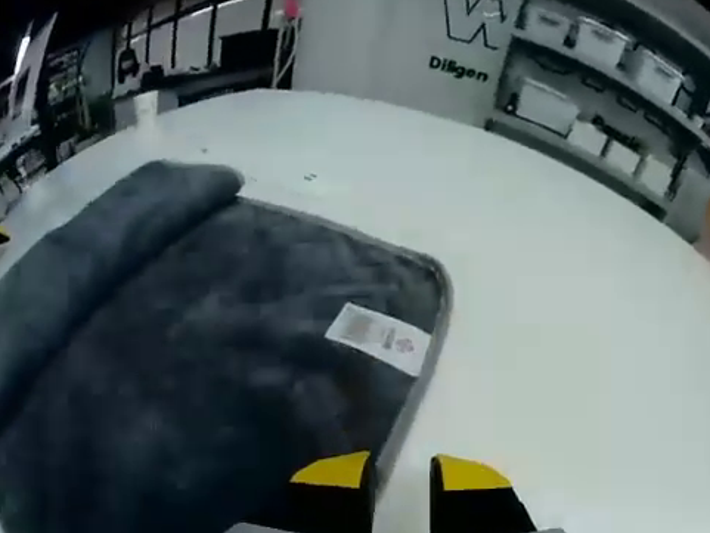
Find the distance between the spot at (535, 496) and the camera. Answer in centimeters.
9.9
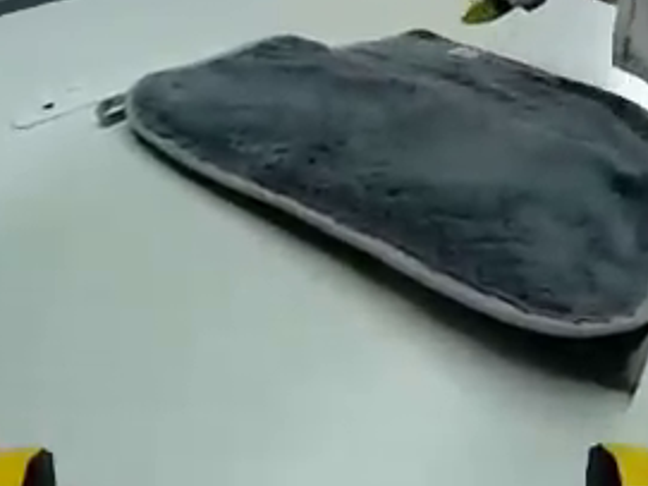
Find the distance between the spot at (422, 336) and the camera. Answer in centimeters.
17.8
